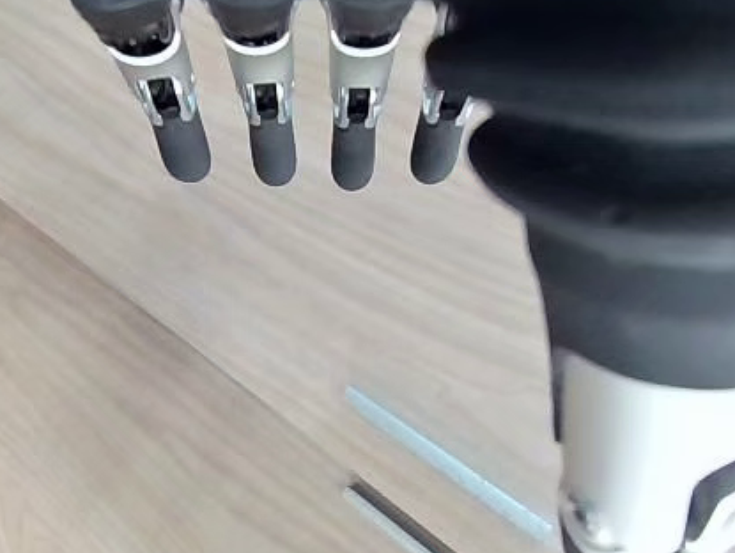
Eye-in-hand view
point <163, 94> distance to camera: 13.6 cm
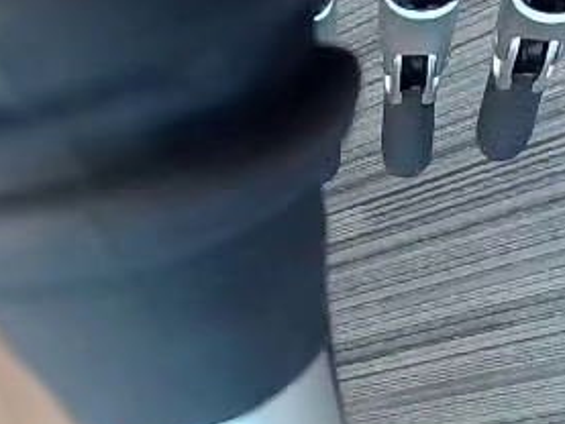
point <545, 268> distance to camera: 55.9 cm
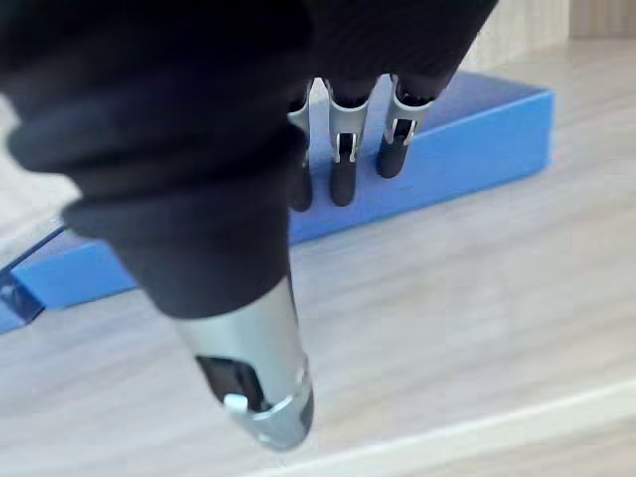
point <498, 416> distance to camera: 8.1 cm
